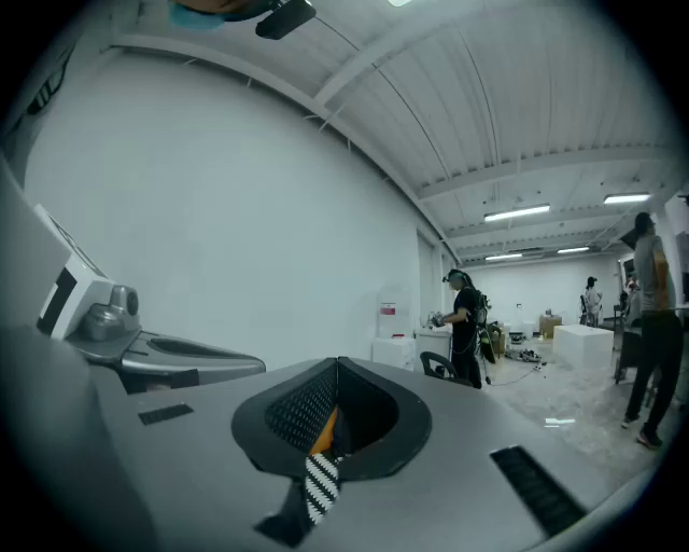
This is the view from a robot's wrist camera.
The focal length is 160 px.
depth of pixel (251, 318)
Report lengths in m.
0.76 meters
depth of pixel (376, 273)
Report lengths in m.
1.58 meters
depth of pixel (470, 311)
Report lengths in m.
1.50 meters
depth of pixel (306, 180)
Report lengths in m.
1.09 meters
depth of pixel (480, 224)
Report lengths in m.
3.02 meters
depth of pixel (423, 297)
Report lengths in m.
2.90 meters
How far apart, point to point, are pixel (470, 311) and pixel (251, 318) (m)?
2.04 meters
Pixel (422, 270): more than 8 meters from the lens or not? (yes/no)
no
